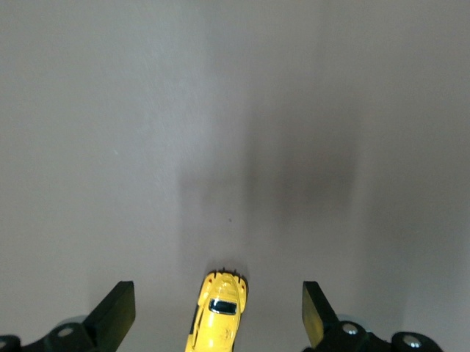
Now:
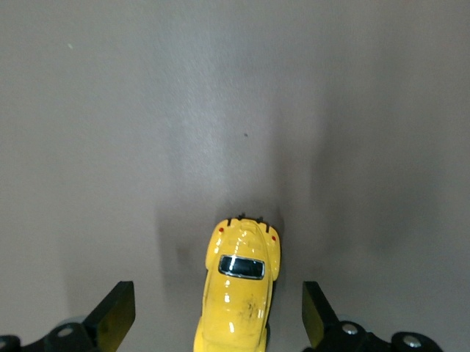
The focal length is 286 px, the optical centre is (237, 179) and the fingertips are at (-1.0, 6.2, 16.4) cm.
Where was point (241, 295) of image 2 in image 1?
[221, 324]
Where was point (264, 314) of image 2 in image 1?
[234, 336]
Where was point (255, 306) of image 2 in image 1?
[230, 331]
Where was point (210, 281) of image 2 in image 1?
[202, 314]
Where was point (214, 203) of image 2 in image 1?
[204, 260]
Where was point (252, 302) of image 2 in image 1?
[228, 329]
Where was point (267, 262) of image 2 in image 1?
[238, 304]
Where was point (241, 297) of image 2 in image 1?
[221, 326]
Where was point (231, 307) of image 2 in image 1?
[215, 332]
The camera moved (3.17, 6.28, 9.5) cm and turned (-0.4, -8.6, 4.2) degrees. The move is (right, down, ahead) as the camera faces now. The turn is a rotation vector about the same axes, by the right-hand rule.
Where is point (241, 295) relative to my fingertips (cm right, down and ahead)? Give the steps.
In image 1: (221, 324)
Lens distortion: small
With the camera's turn undone = (221, 324) rotated by (0.4, 8.6, -4.2) degrees = (275, 322)
Shift in x = 275 − 241 = 34 px
Pixels from centre = 275 − 237 = 38 px
Depth = (focal length × move right − pixels from centre × move ahead) / shift = (286 × 3.17 − 38 × 9.5) / 34 = (906.62 − 361) / 34 = 545.62 / 34 = 16.0 cm
Right of the camera = (x − centre x) × depth / focal length = (241 − 237) × 16.0 / 286 = 0.2 cm
Down from the camera = (y − centre y) × depth / focal length = (295 − 179) × 16.0 / 286 = 6.5 cm
From the fingertips = (right, down, depth) − fingertips = (0.2, 6.5, 16.0) − (-1.0, 6.2, 16.4) = (1.2, 0.3, -0.4) cm
Between the fingers? yes
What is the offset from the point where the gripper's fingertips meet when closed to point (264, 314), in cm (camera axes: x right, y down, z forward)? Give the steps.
In image 1: (234, 336)
Lens distortion: small
With the camera's turn undone = (234, 336) rotated by (0.4, 8.6, -4.2) degrees = (289, 334)
Shift in x = 289 − 264 = 25 px
Pixels from centre = 289 − 237 = 52 px
Depth = (focal length × move right − pixels from centre × move ahead) / shift = (286 × 3.17 − 52 × 9.5) / 25 = (906.62 − 494) / 25 = 412.62 / 25 = 16.5 cm
Right of the camera = (x − centre x) × depth / focal length = (264 − 237) × 16.5 / 286 = 1.6 cm
Down from the camera = (y − centre y) × depth / focal length = (314 − 179) × 16.5 / 286 = 7.8 cm
From the fingertips = (right, down, depth) − fingertips = (1.6, 7.8, 16.5) − (-1.0, 6.2, 16.4) = (2.6, 1.6, 0.1) cm
Between the fingers? maybe
